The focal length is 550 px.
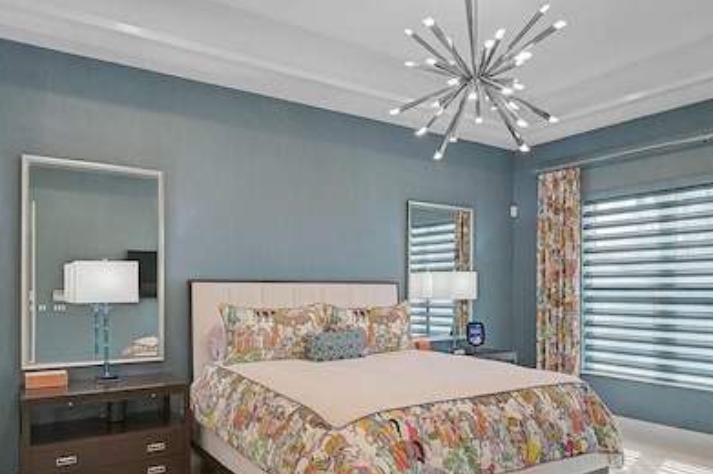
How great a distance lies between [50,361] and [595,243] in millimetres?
4855

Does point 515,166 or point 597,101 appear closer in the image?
point 597,101

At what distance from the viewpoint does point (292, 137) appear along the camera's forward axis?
4736 millimetres

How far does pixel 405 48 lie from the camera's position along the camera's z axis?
443 centimetres

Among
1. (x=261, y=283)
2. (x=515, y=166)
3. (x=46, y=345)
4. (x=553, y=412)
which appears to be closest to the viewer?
(x=553, y=412)

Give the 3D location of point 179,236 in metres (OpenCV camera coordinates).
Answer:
(-1.31, 0.01, 4.10)

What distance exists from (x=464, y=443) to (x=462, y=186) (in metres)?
3.70

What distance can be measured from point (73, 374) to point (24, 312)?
1.64ft

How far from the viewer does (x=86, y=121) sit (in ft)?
12.6

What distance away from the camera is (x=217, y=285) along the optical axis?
4.16m

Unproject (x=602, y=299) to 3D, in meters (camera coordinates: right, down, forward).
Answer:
(2.44, 0.64, 5.36)

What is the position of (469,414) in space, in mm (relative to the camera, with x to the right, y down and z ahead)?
(562, 888, 2639)

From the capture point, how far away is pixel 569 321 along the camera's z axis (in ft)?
17.7

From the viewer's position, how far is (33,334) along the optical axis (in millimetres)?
3463

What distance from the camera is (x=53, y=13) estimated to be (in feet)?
11.0

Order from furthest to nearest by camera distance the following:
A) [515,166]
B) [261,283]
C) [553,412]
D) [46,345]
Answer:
[515,166] > [261,283] > [46,345] > [553,412]

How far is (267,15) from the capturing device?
3985mm

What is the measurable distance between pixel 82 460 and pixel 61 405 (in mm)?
341

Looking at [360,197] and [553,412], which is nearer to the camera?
[553,412]

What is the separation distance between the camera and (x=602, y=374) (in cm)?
527

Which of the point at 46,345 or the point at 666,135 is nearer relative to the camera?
the point at 46,345

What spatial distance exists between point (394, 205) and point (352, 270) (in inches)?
31.6

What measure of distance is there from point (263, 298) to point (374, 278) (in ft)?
3.94
